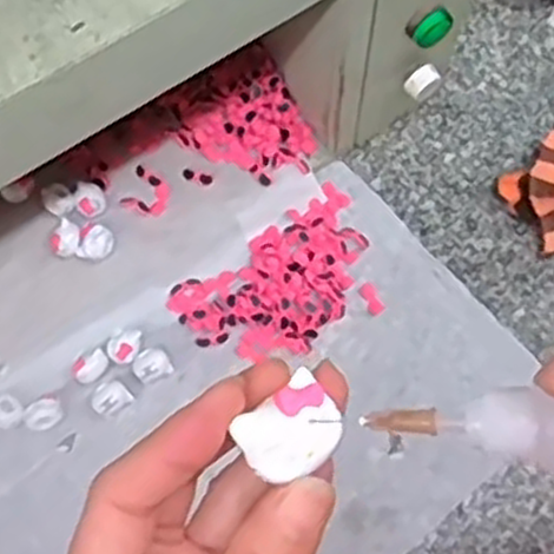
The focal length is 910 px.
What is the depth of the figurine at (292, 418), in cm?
22.4
